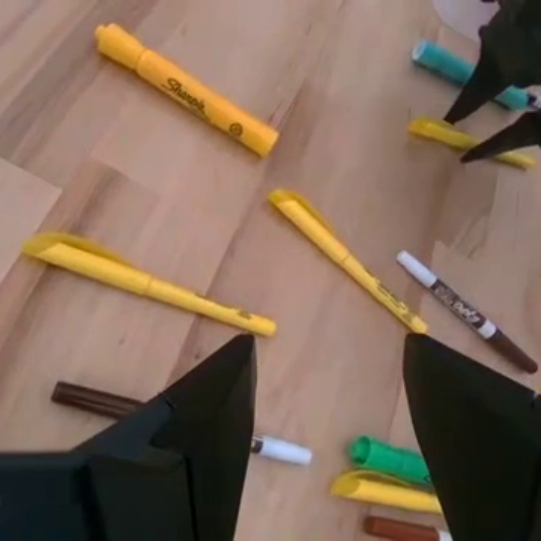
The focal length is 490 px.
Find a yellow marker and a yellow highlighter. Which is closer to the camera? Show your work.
Yellow marker: pixel (60, 248), depth ~ 23.9 cm
Yellow highlighter: pixel (287, 200), depth ~ 30.4 cm
Comparison: 23.9 < 30.4
Closer to the camera: yellow marker
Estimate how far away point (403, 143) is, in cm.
37.8
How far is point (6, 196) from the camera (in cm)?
24.5
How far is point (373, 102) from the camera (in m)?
0.377
